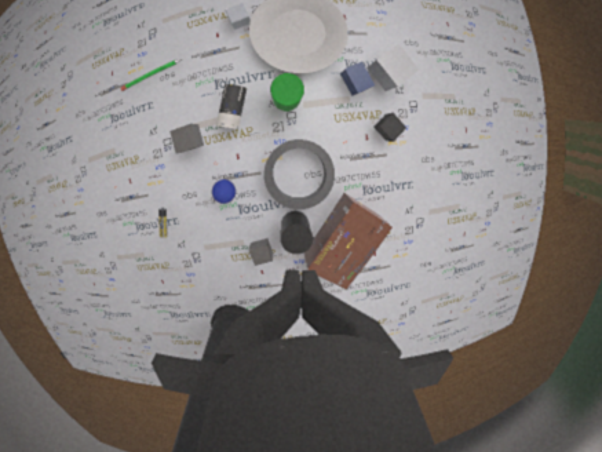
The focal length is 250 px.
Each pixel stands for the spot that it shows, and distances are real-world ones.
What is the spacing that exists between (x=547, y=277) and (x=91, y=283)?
9.919 feet

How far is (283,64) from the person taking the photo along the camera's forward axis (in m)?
0.305

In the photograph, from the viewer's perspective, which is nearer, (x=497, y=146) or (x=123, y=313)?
(x=497, y=146)

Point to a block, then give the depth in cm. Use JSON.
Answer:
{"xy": [261, 251], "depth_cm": 38.3}

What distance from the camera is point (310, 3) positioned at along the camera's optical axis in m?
0.274

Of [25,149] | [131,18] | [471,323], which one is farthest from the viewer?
[471,323]

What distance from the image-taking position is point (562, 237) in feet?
4.677

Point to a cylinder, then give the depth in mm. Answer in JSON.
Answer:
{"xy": [295, 233], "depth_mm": 340}

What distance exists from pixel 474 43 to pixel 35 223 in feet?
3.336

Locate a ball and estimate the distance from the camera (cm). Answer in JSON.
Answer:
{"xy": [223, 190], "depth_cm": 34.1}

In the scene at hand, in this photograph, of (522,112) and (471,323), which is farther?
(471,323)

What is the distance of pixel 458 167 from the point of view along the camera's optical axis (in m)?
0.387

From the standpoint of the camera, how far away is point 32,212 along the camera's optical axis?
355 millimetres

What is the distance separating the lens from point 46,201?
351mm

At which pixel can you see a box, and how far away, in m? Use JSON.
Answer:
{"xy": [346, 241], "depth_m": 0.353}

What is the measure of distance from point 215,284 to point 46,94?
0.539 metres

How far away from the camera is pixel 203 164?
360 millimetres

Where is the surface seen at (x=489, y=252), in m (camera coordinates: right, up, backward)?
(0.419, -0.065, -0.456)

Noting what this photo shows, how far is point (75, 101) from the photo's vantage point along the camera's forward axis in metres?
0.293

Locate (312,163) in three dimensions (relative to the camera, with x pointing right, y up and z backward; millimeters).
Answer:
(17, 93, -371)

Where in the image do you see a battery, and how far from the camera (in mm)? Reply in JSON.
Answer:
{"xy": [232, 106], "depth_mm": 305}

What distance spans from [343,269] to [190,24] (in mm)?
449
